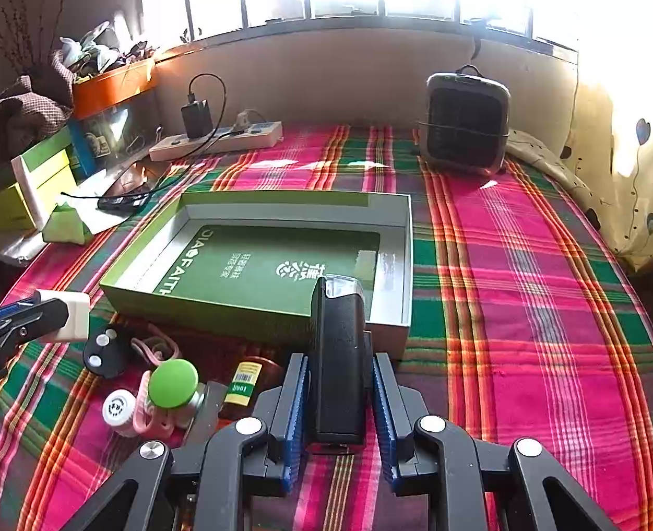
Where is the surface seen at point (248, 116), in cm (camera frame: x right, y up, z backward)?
(-14.3, 27.5, -53.3)

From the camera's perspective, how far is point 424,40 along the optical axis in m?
0.456

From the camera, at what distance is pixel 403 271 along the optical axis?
253 millimetres

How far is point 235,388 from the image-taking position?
154 millimetres

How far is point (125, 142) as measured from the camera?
58.4 centimetres

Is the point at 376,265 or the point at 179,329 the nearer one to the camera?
the point at 179,329

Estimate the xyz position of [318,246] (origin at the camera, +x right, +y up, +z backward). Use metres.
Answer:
(-0.007, 0.017, -0.283)

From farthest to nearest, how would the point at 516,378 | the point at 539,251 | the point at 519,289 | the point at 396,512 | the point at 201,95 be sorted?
the point at 201,95
the point at 539,251
the point at 519,289
the point at 516,378
the point at 396,512

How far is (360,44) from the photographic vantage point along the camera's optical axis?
0.491 meters

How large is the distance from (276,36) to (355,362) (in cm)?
64.7

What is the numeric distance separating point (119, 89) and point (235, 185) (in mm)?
420

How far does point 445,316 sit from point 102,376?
25.4 cm

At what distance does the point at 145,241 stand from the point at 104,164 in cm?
51.2

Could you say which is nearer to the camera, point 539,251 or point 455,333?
point 455,333

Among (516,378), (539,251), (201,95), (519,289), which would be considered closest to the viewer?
(516,378)

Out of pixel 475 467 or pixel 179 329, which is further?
pixel 179 329

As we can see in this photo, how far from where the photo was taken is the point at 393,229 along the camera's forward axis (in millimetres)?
294

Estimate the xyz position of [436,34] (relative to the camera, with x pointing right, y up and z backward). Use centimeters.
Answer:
(19.1, 41.8, -44.3)

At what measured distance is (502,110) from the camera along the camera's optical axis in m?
0.320

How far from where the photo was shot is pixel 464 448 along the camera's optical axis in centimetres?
6.2

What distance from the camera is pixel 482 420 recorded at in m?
0.155

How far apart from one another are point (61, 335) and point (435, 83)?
1.485 feet

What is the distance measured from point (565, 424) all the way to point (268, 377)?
0.611ft
